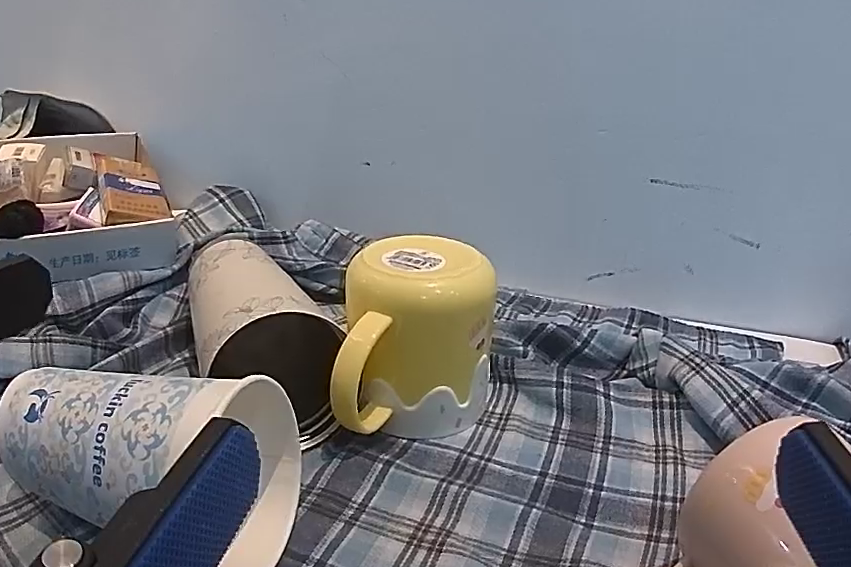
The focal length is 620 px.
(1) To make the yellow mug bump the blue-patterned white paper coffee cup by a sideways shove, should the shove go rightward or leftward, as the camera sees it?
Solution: leftward
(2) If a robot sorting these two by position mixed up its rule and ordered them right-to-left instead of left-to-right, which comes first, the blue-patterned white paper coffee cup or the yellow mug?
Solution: the yellow mug
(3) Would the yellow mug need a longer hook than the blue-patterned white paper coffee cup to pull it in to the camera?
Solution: yes
